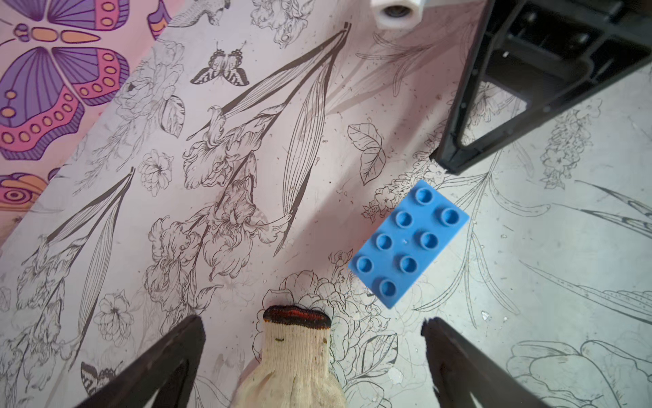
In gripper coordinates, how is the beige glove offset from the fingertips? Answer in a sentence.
It's 2 centimeters left, 15 centimeters down and 6 centimeters forward.
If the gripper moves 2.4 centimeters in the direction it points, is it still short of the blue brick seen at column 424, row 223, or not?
yes
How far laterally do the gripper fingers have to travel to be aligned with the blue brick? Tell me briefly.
Should be 6 centimeters right.
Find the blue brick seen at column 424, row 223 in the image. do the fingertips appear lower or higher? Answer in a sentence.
In the image, the fingertips appear lower than the blue brick seen at column 424, row 223.
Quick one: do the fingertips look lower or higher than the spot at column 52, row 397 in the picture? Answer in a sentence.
In the picture, the fingertips appear higher than the spot at column 52, row 397.
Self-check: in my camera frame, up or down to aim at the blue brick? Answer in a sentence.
Move up in the image.
